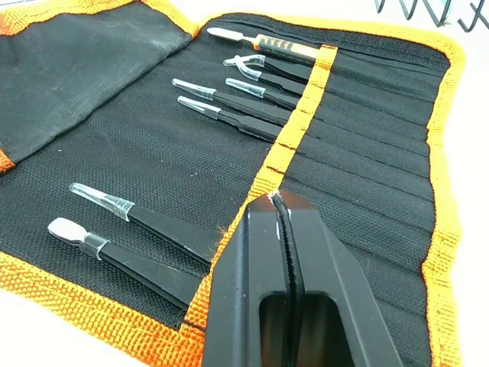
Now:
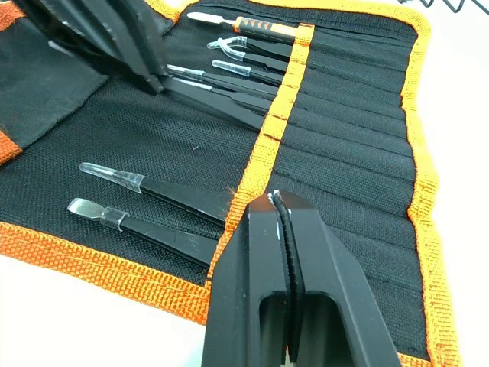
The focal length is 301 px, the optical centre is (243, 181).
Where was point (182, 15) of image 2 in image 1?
[202, 30]
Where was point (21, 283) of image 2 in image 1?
out of view
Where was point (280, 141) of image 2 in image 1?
[284, 174]
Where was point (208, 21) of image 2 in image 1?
[227, 37]
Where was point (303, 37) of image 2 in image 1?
[325, 59]
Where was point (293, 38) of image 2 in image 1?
[313, 60]
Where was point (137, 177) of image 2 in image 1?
[126, 203]
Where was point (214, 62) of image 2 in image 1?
[228, 80]
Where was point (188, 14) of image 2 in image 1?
[208, 29]
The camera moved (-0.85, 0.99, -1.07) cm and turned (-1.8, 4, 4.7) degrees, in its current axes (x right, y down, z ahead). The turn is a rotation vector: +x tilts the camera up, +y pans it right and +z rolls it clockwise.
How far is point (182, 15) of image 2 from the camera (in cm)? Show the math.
Match in image 1: (202, 30)
Lens distortion: small
Without the rotation = (202, 30) rotated by (1.8, -4, -4.7) degrees = (166, 21)
Disparity in x = 166 - 182 = -16 px
Pixels from centre = 166 - 243 = -77 px
Depth = (focal length · move right - pixels from centre · move ahead) / disparity = (301 · (-0.85) - (-77) · (-1.07)) / (-16) = (-255.85 - 82.39) / (-16) = -338.24 / (-16) = 21.1 cm
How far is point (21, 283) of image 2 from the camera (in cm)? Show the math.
Match in image 1: out of view, so can't triangulate
Depth by eye ≈ 9.6 cm
